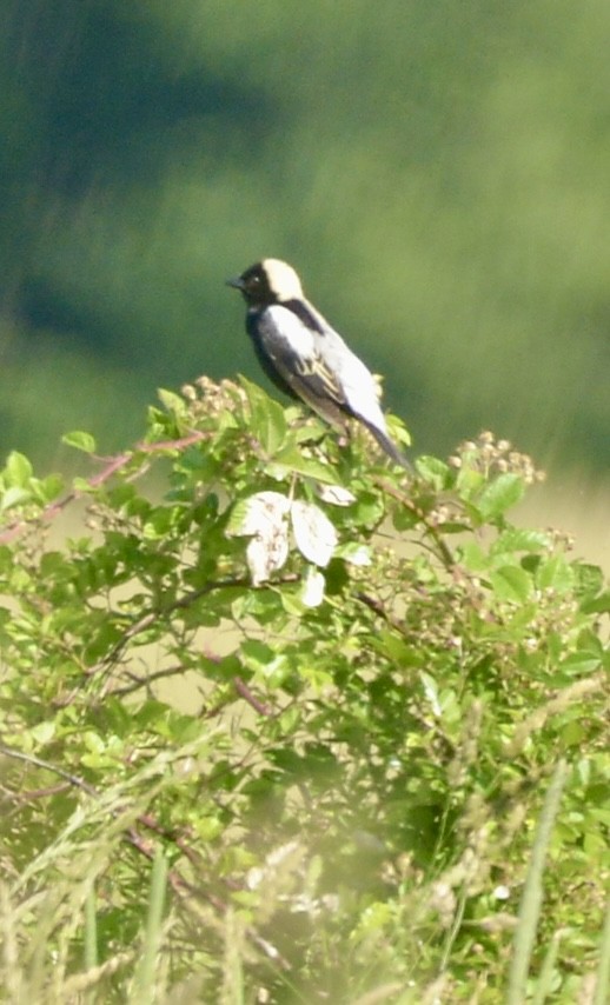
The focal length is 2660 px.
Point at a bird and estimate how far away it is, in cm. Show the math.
Pixel: (309, 352)
Edges: (245, 270), (408, 470)
Span in pixels = sqrt((408 - 245)^2 + (470 - 270)^2) = 258 px
True span: about 17.4 cm
Distance from the camera = focal length * true span / span in pixels = 2660 * 17.4 / 258 = 179.4 cm
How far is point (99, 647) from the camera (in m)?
1.332
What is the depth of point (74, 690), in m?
1.321
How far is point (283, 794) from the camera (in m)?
1.324
